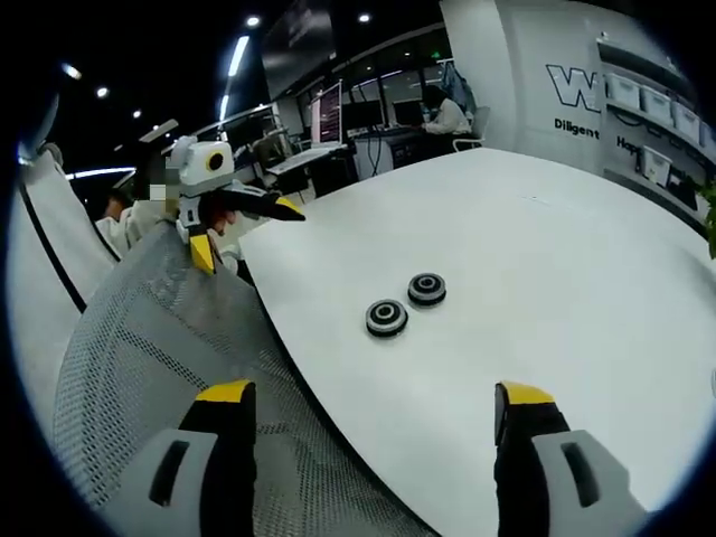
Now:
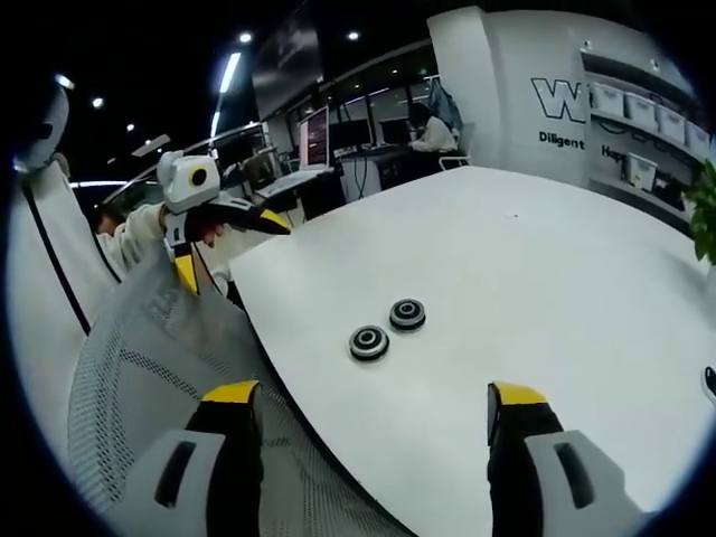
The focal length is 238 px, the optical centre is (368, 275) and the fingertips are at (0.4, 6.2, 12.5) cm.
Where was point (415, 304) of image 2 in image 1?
[435, 278]
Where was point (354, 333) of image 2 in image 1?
[370, 307]
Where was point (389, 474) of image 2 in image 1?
[402, 462]
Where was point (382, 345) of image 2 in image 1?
[400, 320]
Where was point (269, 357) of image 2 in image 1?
[278, 333]
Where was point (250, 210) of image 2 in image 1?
[263, 197]
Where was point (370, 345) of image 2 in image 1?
[388, 320]
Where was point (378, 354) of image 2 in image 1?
[396, 330]
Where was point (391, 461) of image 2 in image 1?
[405, 447]
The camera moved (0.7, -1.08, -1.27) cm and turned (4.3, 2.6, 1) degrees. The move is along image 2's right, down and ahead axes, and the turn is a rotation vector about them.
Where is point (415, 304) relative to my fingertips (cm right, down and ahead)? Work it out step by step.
Match in image 1: (435, 278)
Lens distortion: small
With the camera's turn undone = (435, 278) rotated by (-4.3, -2.6, -1) degrees = (424, 295)
Parallax in x = 424 - 415 = 9 px, too small to triangulate
Depth by eye ~ 28.2 cm
Right of the camera ~ 5.7 cm
Down from the camera ~ 3.6 cm
From the fingertips = (right, down, depth) - fingertips = (5.7, 3.6, 28.2) - (0.4, 6.2, 12.5) = (5.3, -2.6, 15.7) cm
Between the fingers? no
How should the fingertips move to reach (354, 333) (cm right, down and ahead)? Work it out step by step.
Match in image 1: (370, 307)
Lens distortion: small
With the camera's turn undone = (370, 307) rotated by (-4.3, -2.6, -1) degrees = (360, 325)
Parallax in y = 325 - 333 = -8 px, too small to triangulate
Depth by eye ~ 26.2 cm
Right of the camera ~ -1.6 cm
Down from the camera ~ 6.6 cm
From the fingertips = (right, down, depth) - fingertips = (-1.6, 6.6, 26.2) - (0.4, 6.2, 12.5) = (-2.0, 0.4, 13.7) cm
Between the fingers? no
